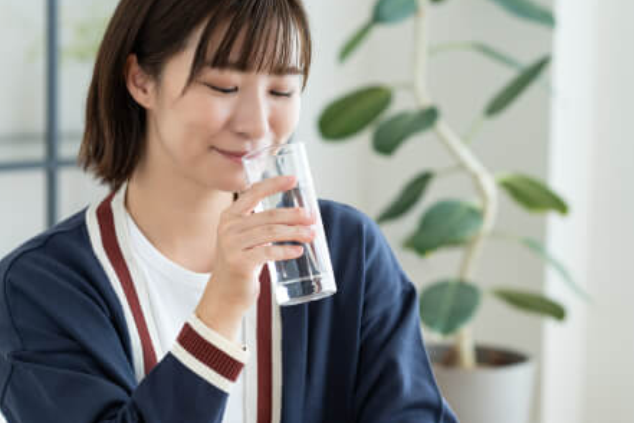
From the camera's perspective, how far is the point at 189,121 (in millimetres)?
1280

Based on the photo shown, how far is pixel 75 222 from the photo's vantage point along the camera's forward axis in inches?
55.0

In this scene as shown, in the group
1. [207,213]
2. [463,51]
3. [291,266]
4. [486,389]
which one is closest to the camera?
[291,266]

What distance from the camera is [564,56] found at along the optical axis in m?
3.12

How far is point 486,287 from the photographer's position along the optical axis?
135 inches

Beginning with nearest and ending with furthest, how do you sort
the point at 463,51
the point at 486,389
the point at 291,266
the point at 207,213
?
the point at 291,266, the point at 207,213, the point at 486,389, the point at 463,51

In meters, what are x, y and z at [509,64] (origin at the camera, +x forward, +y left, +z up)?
(2.90, -0.45, 0.35)

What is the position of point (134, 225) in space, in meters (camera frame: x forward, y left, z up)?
(1.39, 0.21, -0.02)

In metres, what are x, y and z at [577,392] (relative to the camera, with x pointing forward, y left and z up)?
(3.29, -0.69, -0.48)

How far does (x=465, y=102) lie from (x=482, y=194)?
59 cm

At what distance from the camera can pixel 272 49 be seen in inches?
50.0

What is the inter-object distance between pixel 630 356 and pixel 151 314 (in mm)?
2107

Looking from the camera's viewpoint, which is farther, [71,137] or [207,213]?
[71,137]

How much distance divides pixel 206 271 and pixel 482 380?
63.4 inches

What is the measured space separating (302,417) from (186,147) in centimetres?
34

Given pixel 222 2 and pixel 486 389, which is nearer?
pixel 222 2

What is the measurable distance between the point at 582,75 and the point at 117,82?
6.59 ft

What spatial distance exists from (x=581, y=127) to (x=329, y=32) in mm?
879

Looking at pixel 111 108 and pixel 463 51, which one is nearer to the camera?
pixel 111 108

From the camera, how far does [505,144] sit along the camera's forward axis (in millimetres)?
3302

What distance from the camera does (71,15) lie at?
3.45 m

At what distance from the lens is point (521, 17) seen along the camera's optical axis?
295 cm

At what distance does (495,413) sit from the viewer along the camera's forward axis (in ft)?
9.53
